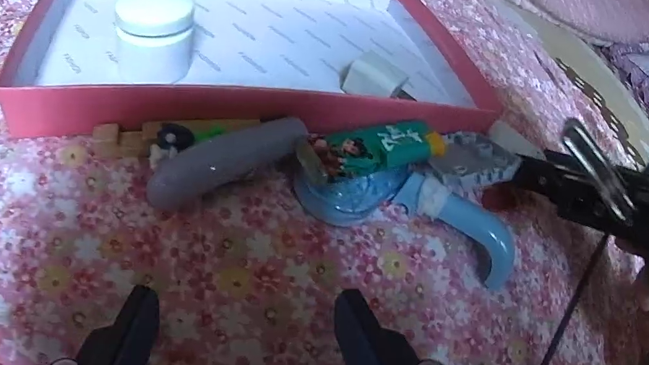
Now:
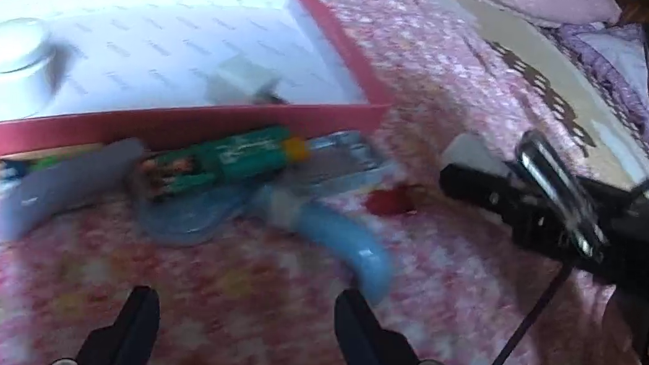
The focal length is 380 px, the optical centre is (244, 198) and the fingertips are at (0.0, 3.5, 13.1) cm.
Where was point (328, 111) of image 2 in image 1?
[454, 111]
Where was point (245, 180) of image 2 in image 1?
[400, 167]
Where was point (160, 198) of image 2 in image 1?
[332, 178]
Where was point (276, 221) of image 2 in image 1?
[425, 208]
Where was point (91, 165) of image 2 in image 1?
[258, 139]
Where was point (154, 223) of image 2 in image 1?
[325, 201]
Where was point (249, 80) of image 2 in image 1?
[390, 75]
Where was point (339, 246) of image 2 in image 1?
[474, 235]
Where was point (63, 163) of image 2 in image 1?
[227, 134]
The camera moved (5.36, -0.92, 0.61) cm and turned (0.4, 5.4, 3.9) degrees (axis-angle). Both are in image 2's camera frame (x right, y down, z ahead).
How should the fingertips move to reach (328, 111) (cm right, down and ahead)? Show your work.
Same point in image 1: (454, 111)
Lens distortion: too large to triangulate
Depth by eye ≈ 18.6 cm
Right of the camera ≈ 4.3 cm
Down from the camera ≈ -4.4 cm
From the fingertips = (right, down, depth) - fingertips = (4.3, -4.4, 18.6) - (0.0, 3.5, 13.1) = (4.3, -7.9, 5.5) cm
Is that point where the fingertips would close? no
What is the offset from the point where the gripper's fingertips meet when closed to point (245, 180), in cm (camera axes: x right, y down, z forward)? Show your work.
Same point in image 1: (400, 167)
Lens distortion: too large to triangulate
Depth by eye ≈ 16.3 cm
Right of the camera = (x - centre x) × depth / focal length = (245 - 244) × 16.3 / 380 = 0.0 cm
Down from the camera = (y - centre y) × depth / focal length = (180 - 198) × 16.3 / 380 = -0.8 cm
From the fingertips = (right, down, depth) - fingertips = (0.0, -0.8, 16.3) - (0.0, 3.5, 13.1) = (0.0, -4.3, 3.2) cm
Is that point where the fingertips would close? no
